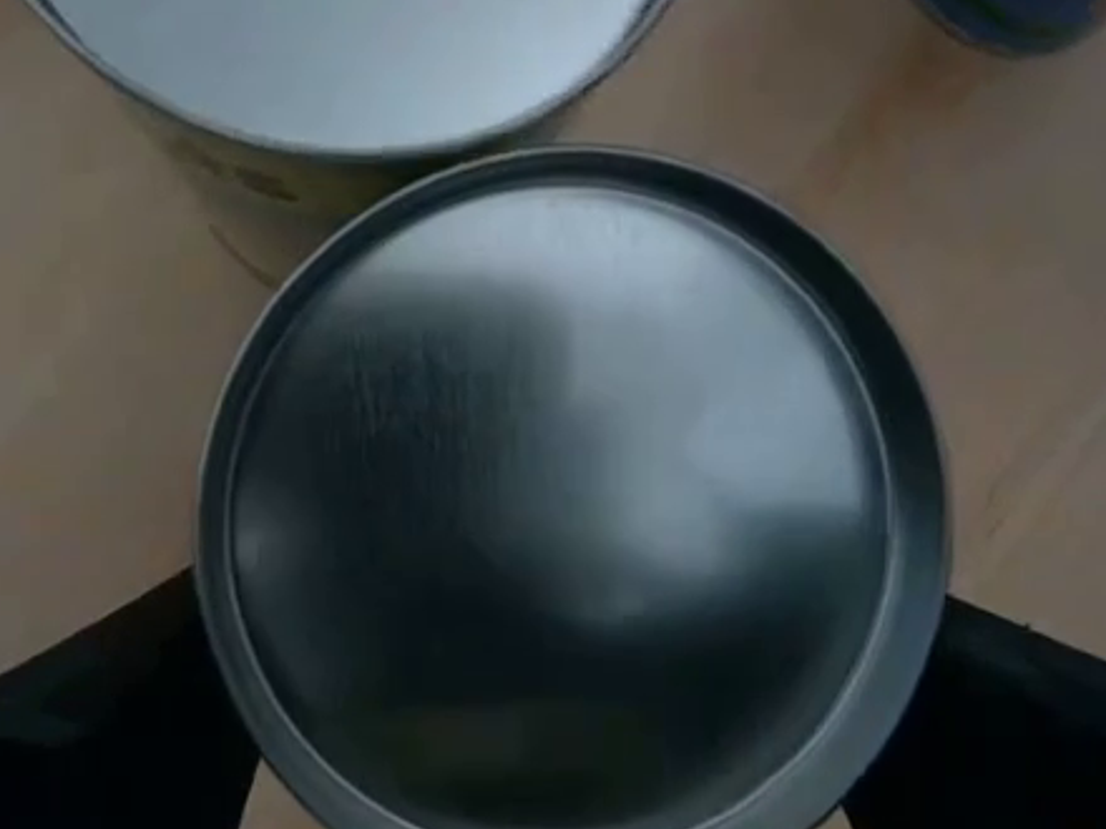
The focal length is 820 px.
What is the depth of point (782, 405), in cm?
7.4
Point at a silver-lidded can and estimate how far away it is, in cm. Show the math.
Position in the image: (576, 511)
Opposite edges: (199, 512), (946, 512)
Apparent size = 946 - 199 = 747 px
Real size: about 6.7 cm
Distance = focal length * real size / apparent size = 820 * 6.7 / 747 = 7.4 cm
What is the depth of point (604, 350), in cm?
7.4
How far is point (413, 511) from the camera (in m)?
0.07
